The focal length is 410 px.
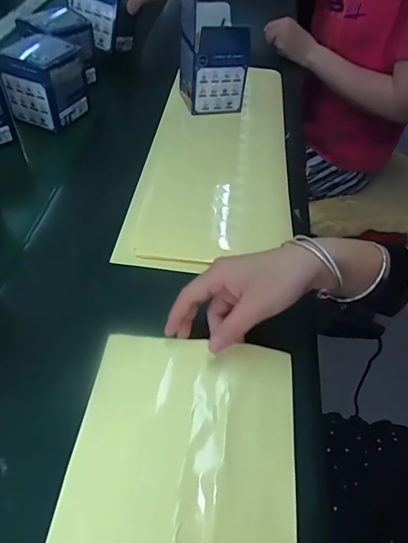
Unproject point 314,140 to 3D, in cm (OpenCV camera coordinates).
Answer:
(24.8, -29.1, 91.2)

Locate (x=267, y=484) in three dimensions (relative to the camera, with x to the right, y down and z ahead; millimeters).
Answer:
(46, 155, 288)

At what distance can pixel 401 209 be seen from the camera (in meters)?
0.978

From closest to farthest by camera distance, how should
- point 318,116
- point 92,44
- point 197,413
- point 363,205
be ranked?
point 197,413
point 92,44
point 318,116
point 363,205

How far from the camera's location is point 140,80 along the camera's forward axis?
79.3 cm

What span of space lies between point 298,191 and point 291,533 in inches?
15.54

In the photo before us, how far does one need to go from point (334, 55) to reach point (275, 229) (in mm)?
351

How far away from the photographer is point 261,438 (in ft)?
1.024

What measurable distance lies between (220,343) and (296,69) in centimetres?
68.4

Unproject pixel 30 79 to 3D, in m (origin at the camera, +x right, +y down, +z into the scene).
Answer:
(-0.224, -0.248, 0.538)

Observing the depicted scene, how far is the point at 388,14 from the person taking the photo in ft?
2.404

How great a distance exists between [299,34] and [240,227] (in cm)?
38.8

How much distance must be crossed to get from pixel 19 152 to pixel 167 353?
40.3 centimetres

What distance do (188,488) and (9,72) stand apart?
0.547m

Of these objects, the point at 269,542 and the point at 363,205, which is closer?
the point at 269,542

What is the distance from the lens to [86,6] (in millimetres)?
668

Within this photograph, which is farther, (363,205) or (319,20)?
(363,205)

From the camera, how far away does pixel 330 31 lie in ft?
2.643

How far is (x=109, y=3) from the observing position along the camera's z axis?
2.164ft

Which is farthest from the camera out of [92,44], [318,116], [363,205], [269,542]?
[363,205]

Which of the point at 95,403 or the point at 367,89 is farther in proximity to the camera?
the point at 367,89

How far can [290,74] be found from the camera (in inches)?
32.29

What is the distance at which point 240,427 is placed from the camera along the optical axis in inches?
12.33
